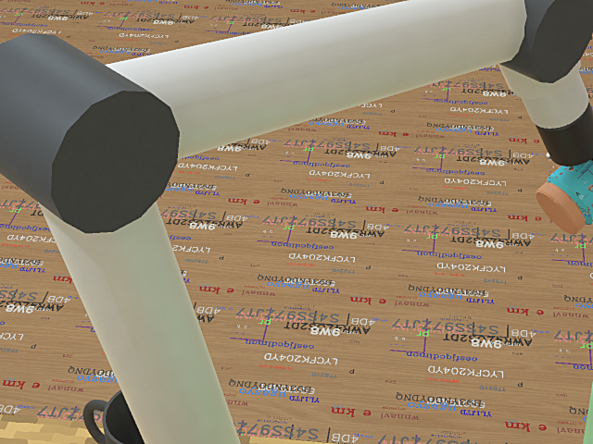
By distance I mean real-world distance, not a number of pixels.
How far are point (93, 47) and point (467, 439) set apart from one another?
1.88 meters

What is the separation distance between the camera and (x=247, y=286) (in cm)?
271.5

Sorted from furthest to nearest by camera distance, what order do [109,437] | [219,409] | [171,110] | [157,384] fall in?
1. [109,437]
2. [219,409]
3. [157,384]
4. [171,110]

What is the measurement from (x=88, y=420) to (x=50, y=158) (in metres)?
0.52

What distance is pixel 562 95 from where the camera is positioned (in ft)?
3.64

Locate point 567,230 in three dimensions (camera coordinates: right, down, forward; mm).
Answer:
(275, 9, 1224)

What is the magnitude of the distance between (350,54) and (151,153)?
0.21 metres

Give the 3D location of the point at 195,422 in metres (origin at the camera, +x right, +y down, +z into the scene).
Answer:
(-0.074, 0.147, 0.884)

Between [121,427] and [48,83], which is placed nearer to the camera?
[48,83]

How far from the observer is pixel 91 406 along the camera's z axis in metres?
1.12

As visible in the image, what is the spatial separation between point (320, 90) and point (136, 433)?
0.46 m

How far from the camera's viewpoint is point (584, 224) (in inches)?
47.42

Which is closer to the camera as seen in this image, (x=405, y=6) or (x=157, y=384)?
(x=157, y=384)

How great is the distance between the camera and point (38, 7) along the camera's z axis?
12.686 feet

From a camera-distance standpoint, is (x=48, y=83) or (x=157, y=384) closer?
(x=48, y=83)

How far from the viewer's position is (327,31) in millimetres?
860

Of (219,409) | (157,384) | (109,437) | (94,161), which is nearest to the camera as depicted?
(94,161)

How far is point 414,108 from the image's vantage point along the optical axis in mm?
3300

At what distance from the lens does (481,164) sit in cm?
307.4

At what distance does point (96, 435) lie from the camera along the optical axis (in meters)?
1.15

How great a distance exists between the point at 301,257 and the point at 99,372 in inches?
21.97

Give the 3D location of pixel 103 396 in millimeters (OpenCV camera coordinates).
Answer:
(-392, 355, 2450)

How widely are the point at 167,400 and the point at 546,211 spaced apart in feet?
1.75
